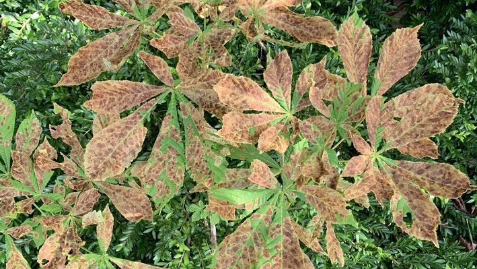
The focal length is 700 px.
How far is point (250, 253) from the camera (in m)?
0.71
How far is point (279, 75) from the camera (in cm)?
72.6
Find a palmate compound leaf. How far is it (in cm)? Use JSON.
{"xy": [406, 139], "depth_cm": 69.2}
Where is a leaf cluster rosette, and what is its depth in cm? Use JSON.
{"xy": [202, 138], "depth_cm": 79.2}
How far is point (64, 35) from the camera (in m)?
1.09
